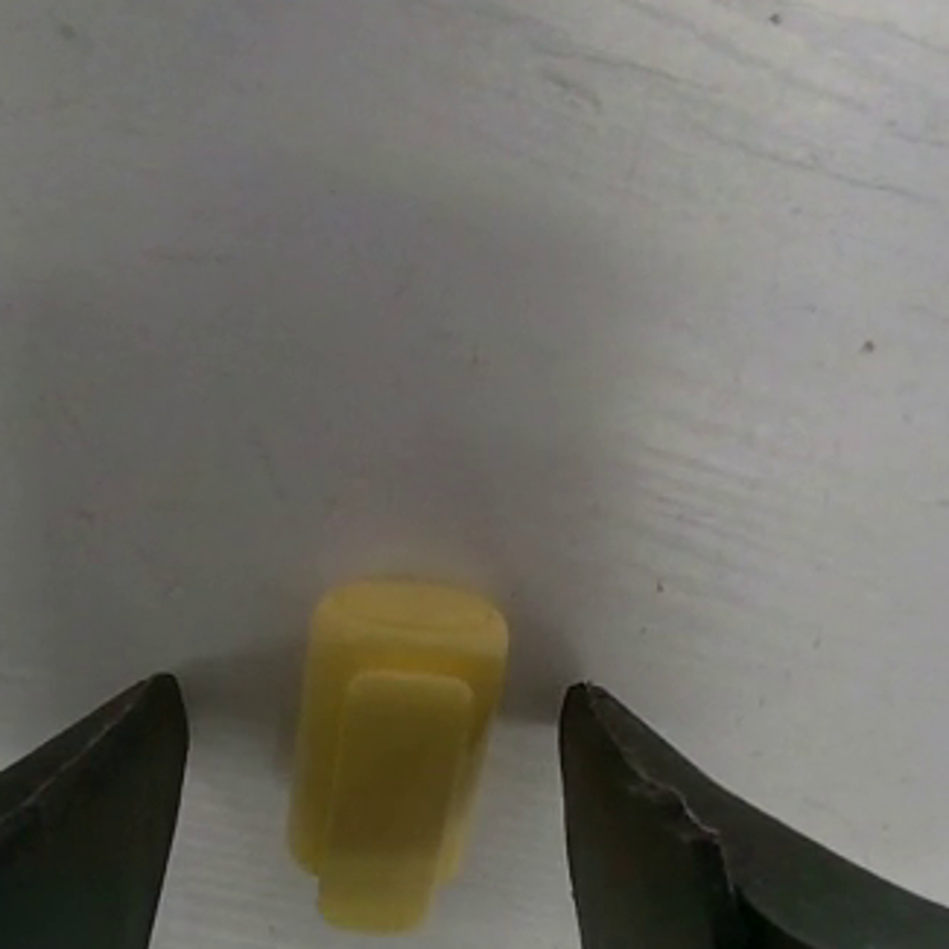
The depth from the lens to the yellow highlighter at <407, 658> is 0.132 m.
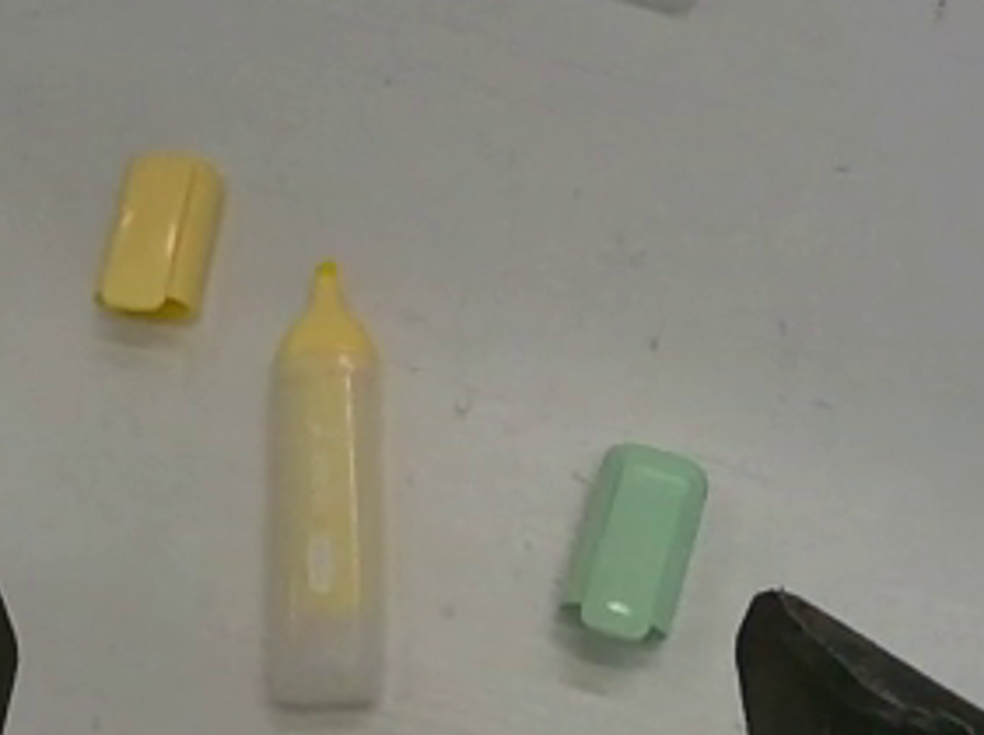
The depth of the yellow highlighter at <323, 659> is 0.292 m.
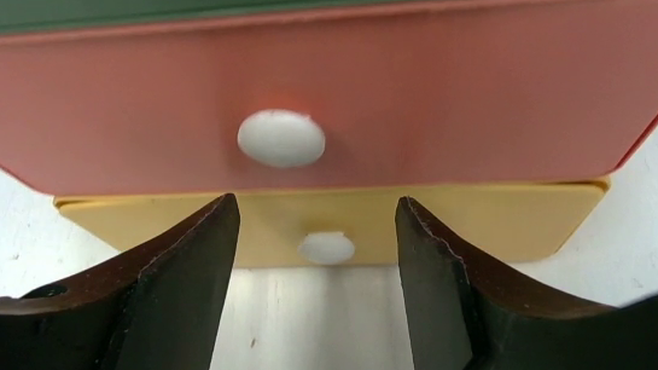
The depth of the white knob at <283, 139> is 0.112 m.
